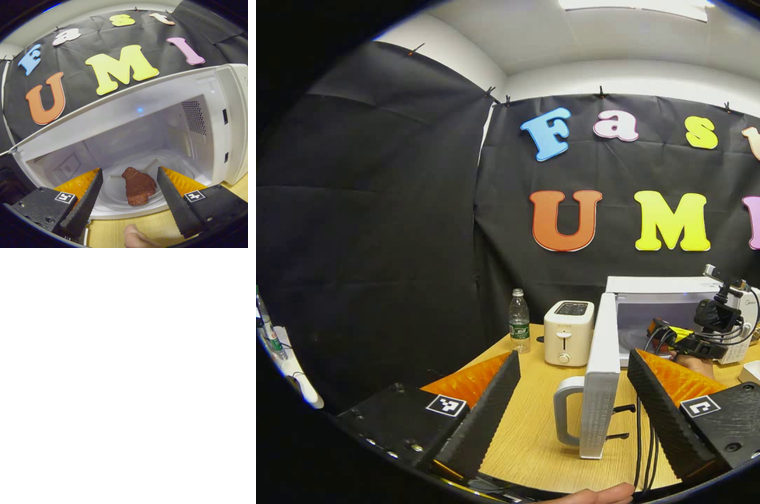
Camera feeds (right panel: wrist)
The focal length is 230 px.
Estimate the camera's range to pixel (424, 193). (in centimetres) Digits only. 84.7
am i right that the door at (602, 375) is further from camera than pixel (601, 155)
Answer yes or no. No.
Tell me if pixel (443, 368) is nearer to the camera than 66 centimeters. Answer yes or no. No.
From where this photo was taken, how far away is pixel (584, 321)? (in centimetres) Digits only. 49.6
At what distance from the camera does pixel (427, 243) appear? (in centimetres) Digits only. 85.9
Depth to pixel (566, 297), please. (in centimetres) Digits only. 92.1
